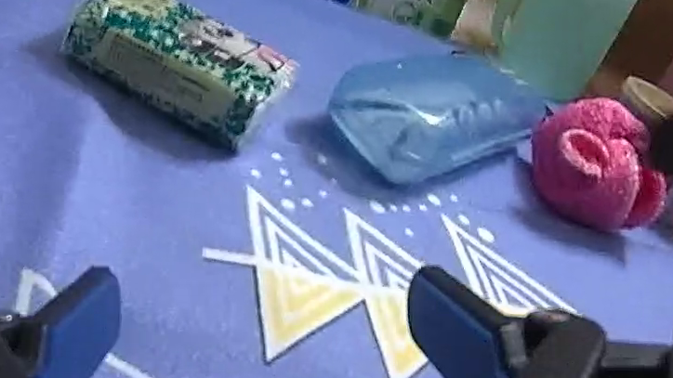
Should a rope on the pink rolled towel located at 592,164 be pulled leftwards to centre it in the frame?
yes
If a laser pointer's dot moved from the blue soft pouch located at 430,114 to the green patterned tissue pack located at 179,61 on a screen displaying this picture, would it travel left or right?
left
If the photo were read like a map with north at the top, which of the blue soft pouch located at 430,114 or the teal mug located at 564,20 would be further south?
the blue soft pouch
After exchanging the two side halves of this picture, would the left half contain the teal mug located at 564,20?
yes
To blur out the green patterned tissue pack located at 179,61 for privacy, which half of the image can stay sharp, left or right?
right
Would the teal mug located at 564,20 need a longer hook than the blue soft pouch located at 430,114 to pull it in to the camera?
yes
